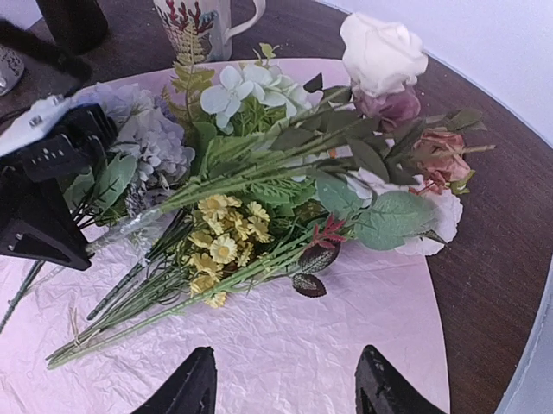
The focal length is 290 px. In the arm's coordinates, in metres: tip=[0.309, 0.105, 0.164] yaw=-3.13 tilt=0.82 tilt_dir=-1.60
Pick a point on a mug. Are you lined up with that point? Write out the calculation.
Mug: at (202, 21)
Going straight down, the gripper lands at: (279, 340)
Error right in the picture ≈ -0.081 m
Error up in the picture ≈ 0.305 m
Picture right, in the arm's axes = (cos(yaw), sin(yaw)) = (cos(-3.13), sin(-3.13)) = (-1.000, -0.012)
Picture up, in the arm's axes = (-sin(yaw), cos(yaw)) = (0.012, -1.000)
Move = error right * picture right + error up * picture up = -0.081 * (-1.000, -0.012) + 0.305 * (0.012, -1.000) = (0.085, -0.304) m
New position = tip + move = (0.309, 0.105) + (0.085, -0.304) = (0.394, -0.199) m
Distance to move = sqrt(0.085^2 + (-0.304)^2) = 0.316 m
Lined up (within 0.02 m)? 0.316 >= 0.02, so no
